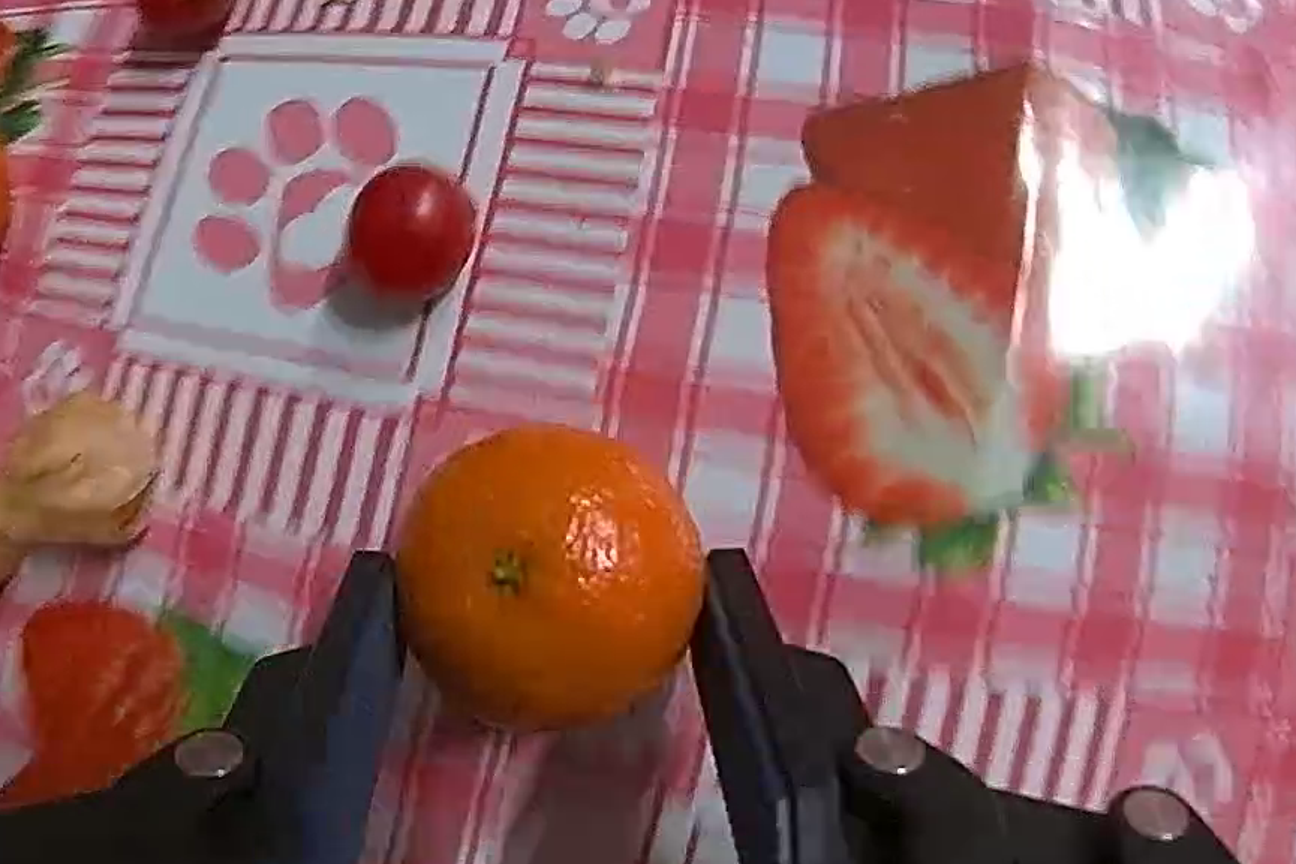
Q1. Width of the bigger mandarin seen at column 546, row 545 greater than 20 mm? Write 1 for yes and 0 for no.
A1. 1

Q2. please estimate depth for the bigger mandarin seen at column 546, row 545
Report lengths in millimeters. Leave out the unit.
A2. 104

